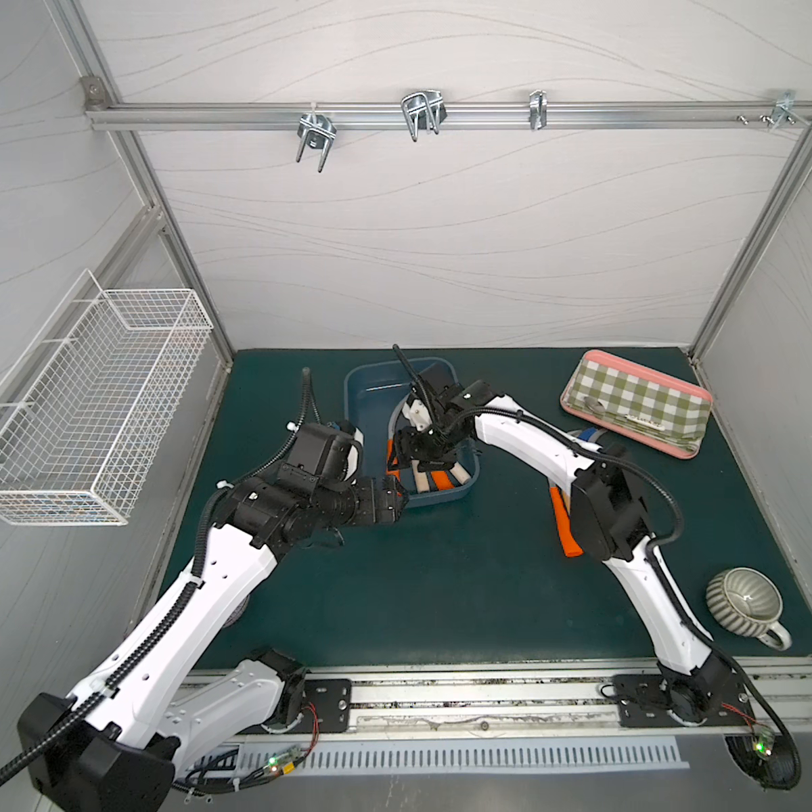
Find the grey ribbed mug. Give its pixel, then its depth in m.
(746, 600), 0.849 m
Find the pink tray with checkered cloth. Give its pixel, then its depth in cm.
(642, 402), 113.2 cm
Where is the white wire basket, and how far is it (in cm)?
(70, 432), 69.0 cm
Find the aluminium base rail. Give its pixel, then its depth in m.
(642, 698), 0.751 m
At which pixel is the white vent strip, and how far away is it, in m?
(320, 756), 0.712 m
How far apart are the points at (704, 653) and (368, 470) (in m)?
0.643
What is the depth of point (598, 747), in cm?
72.1
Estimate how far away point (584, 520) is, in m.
0.603
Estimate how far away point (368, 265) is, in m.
1.103
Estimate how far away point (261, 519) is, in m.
0.501
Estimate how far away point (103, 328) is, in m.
0.770
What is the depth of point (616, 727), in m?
0.749
